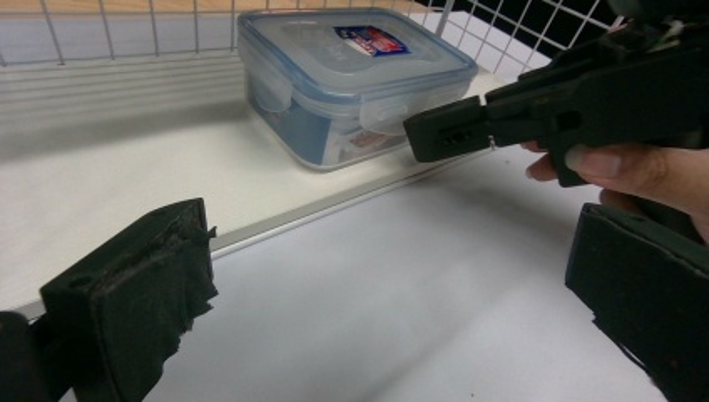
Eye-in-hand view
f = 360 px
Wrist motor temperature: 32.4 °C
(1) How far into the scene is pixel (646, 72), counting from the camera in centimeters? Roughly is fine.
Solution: 12
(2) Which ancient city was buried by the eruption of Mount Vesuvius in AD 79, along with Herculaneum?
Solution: Pompeii
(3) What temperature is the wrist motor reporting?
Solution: The wrist motor is reporting 32.4 °C.
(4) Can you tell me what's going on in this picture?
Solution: A hand holds a black gripper-like device near a clear plastic box with a blue-rimmed lid, with dark gripper jaws in the foreground.
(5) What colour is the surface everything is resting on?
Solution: White or pale grey
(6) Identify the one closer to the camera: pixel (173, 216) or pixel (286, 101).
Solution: pixel (173, 216)
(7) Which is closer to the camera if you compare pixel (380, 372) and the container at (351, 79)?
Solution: pixel (380, 372)
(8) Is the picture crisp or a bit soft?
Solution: A bit soft and grainy
